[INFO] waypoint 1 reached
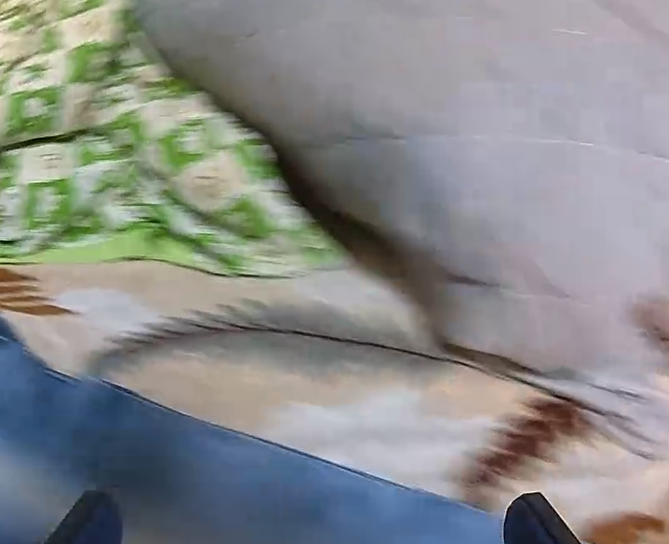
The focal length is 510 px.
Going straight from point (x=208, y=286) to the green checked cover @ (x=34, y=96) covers 7.9 in.
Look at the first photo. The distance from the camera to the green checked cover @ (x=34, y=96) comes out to 12.6 in.
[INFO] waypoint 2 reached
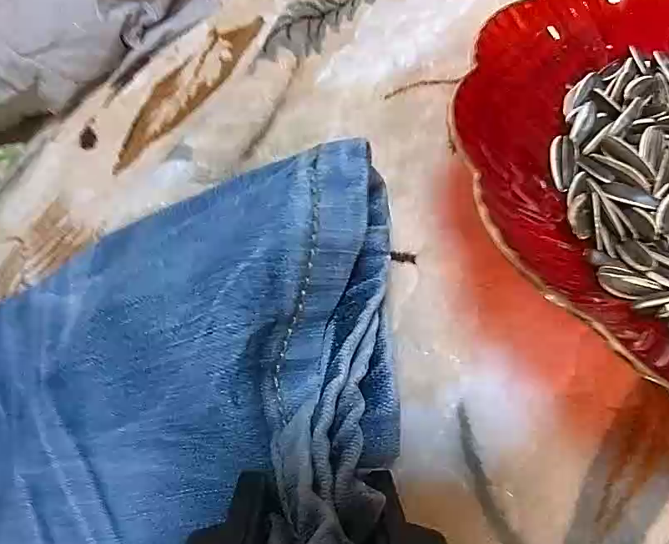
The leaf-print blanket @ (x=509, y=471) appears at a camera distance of 4.7 in.
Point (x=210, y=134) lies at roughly 9.6 in from the camera.
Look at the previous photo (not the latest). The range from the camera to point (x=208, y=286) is 13.7 in.
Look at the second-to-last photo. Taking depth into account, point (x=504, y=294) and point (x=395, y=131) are 4.6 in apart.
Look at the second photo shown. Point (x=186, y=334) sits 4.9 in from the camera.
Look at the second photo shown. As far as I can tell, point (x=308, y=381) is 4.6 in from the camera.
